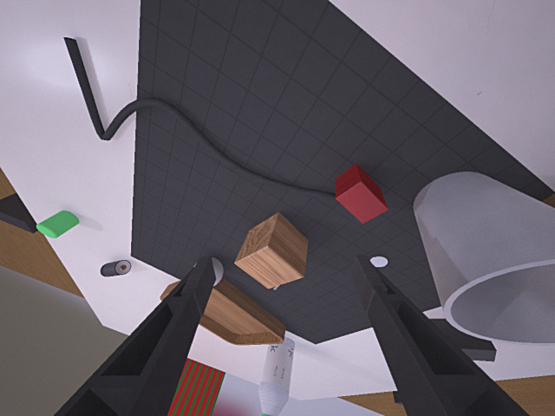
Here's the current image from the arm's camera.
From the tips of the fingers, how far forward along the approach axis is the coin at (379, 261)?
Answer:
3 inches
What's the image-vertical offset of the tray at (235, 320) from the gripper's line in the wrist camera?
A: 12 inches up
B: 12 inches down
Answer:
B
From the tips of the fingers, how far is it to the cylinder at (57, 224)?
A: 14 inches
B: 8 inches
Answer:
A
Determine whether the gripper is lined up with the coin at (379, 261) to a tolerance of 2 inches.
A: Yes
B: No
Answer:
B
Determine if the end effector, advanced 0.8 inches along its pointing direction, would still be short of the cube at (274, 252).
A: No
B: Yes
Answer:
B
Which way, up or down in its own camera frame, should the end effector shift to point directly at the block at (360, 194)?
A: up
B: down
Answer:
A
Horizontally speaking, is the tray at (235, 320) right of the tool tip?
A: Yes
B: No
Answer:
B
